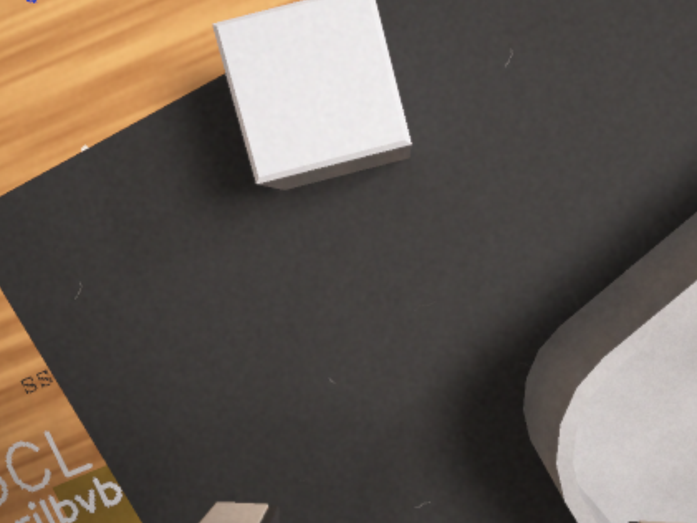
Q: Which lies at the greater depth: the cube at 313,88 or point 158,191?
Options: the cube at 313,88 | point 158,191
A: point 158,191
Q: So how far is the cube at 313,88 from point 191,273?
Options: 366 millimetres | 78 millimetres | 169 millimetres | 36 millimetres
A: 78 millimetres
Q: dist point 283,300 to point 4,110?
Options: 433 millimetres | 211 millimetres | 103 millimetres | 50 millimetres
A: 103 millimetres
